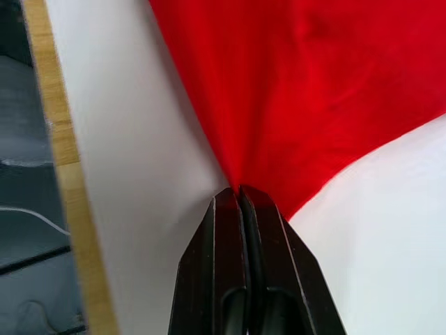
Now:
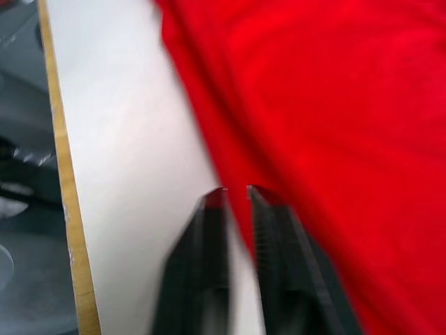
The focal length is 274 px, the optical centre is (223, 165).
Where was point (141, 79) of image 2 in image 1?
out of view
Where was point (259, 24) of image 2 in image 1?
out of view
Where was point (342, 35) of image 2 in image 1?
out of view
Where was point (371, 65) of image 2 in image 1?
out of view
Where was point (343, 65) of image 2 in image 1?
out of view
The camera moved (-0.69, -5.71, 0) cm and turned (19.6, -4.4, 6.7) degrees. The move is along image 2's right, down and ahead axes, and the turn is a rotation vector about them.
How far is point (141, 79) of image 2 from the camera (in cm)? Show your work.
In image 1: out of view, so can't triangulate
Depth ≈ 18.6 cm
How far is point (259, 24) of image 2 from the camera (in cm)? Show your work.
In image 1: out of view, so can't triangulate
Depth ≈ 20.3 cm
